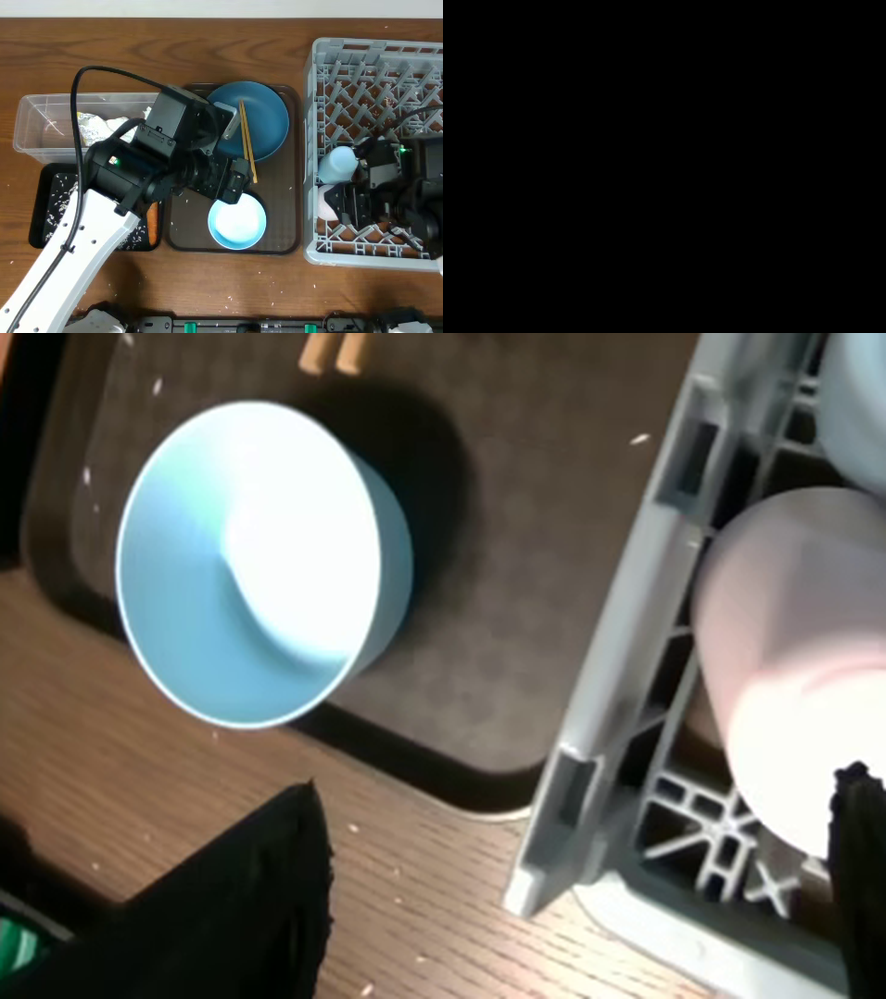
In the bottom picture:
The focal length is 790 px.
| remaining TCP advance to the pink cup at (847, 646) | 7.1cm |
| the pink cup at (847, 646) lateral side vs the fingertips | right |
